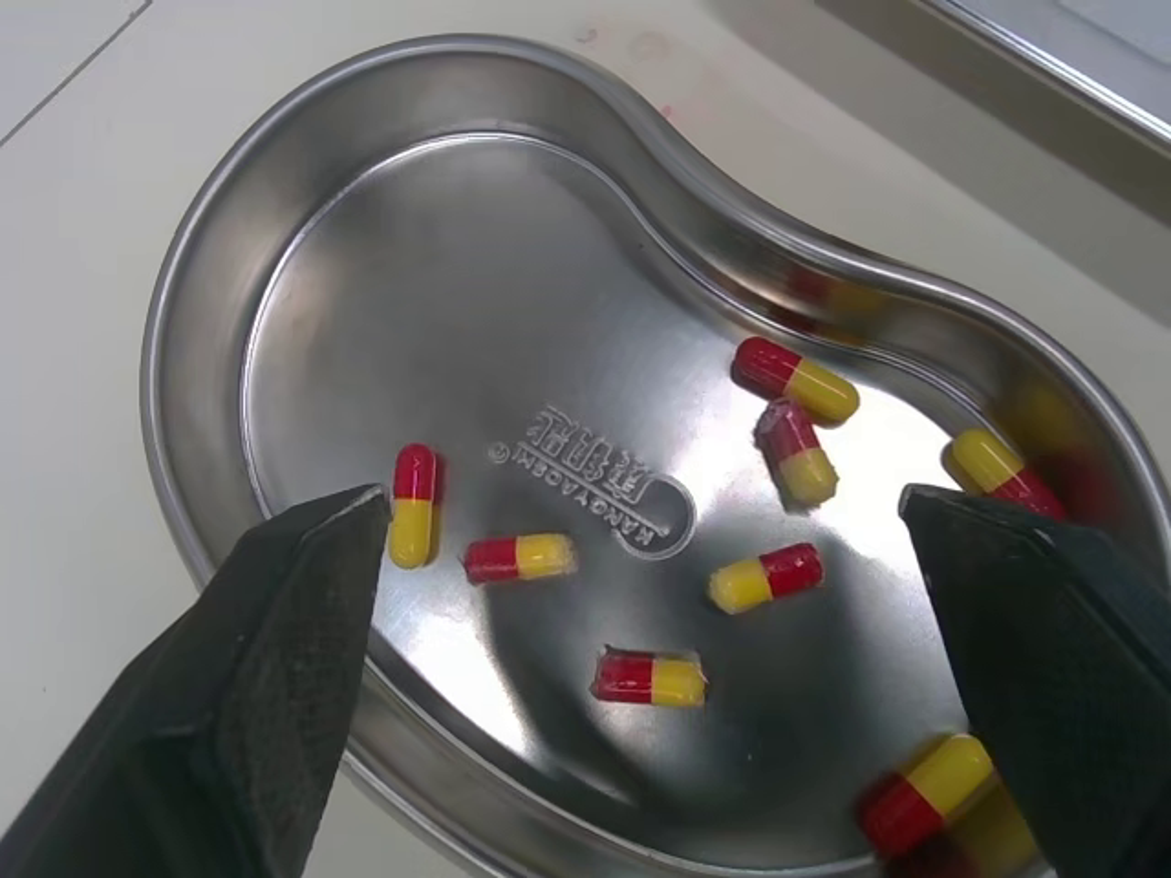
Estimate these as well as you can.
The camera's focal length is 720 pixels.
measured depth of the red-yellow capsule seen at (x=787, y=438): 12 centimeters
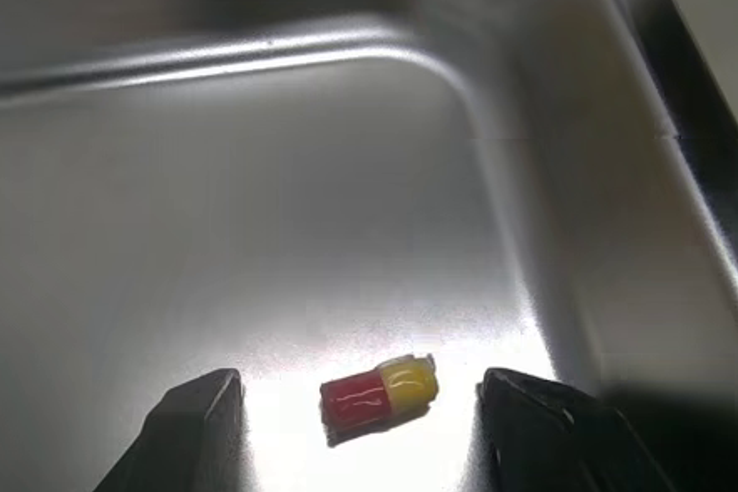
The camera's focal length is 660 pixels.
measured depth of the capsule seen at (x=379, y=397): 10 centimeters
